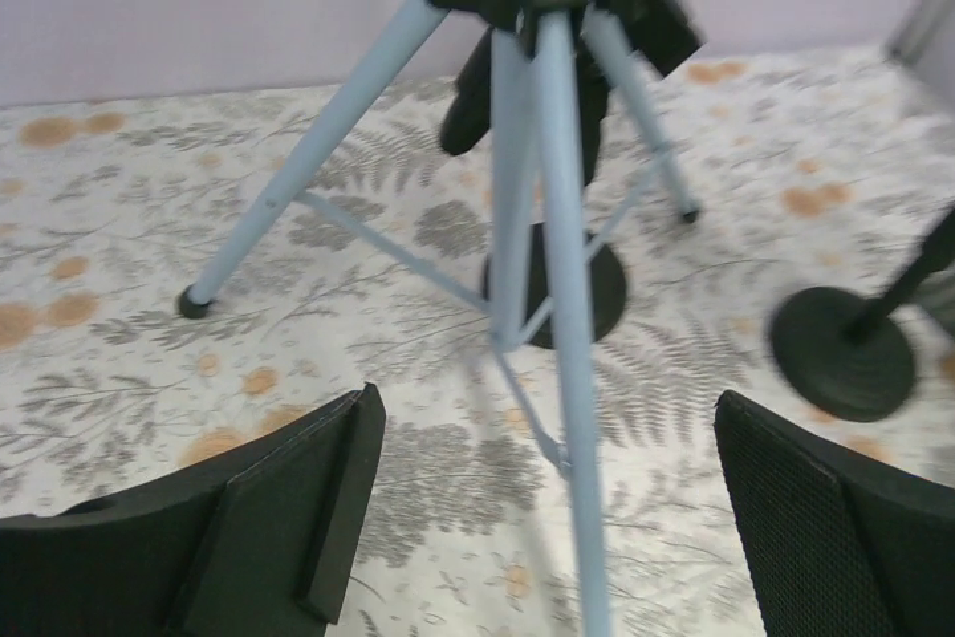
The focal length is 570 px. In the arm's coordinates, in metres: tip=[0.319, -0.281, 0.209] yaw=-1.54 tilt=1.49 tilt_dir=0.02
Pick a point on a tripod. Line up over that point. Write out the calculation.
Tripod: pixel (532, 36)
Going straight down, the gripper lands at: (510, 570)
Offset right in the image ~ -0.008 m (as if seen from straight overhead; perspective puts the point's pixel right of the landing spot)
Offset up in the image ~ 0.096 m
Image right, in the arm's axes = (cos(yaw), sin(yaw)) = (cos(-1.54), sin(-1.54)) = (0.031, -1.000)
Image up, in the arm's axes = (-sin(yaw), cos(yaw)) = (1.000, 0.031)
Move = offset right * image right + offset up * image up = -0.008 * (0.031, -1.000) + 0.096 * (1.000, 0.031) = (0.096, 0.011) m
New position = tip + move = (0.319, -0.281) + (0.096, 0.011) = (0.415, -0.270) m
Length of the move = sqrt(0.096**2 + 0.011**2) = 0.097 m
Lined up to begin with (within 0.02 m)? 0.097 >= 0.02, so no
